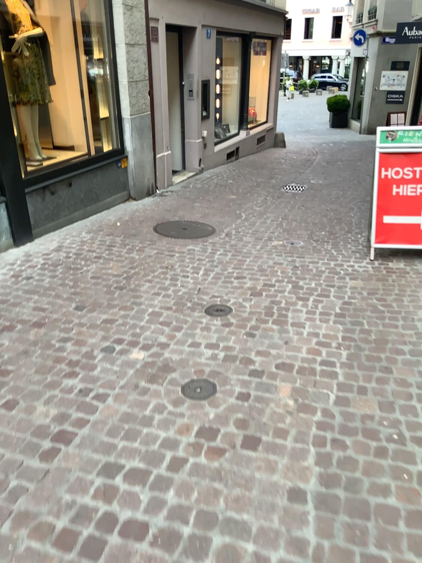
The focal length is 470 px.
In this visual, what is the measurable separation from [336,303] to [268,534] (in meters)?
1.99

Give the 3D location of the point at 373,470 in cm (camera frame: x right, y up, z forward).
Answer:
(68, -81, 193)

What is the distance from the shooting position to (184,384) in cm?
253

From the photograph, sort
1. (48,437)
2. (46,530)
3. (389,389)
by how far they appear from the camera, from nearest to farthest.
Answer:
(46,530) < (48,437) < (389,389)

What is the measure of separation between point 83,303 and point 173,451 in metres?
1.66

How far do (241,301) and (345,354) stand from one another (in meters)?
0.96

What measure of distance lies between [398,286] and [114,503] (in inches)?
107

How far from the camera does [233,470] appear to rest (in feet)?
6.35

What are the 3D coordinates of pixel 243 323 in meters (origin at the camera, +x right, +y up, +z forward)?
(0.23, -0.32, 3.16)

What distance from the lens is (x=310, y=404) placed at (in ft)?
7.65

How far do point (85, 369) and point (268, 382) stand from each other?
1.03m

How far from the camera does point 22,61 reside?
4426 millimetres

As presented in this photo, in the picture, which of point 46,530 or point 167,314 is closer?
point 46,530

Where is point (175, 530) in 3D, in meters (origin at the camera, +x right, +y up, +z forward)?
(-0.12, -0.92, 1.68)

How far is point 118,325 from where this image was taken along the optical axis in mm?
3125

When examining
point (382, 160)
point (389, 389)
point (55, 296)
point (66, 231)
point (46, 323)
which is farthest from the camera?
point (66, 231)

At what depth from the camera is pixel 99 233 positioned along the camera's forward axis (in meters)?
4.91

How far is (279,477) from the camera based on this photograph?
1.90 meters

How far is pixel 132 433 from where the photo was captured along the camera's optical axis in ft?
7.08

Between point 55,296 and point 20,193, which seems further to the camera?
point 20,193

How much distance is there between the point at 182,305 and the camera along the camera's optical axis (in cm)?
342

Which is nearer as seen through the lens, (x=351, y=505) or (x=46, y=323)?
(x=351, y=505)

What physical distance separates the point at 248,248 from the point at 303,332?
1.74m
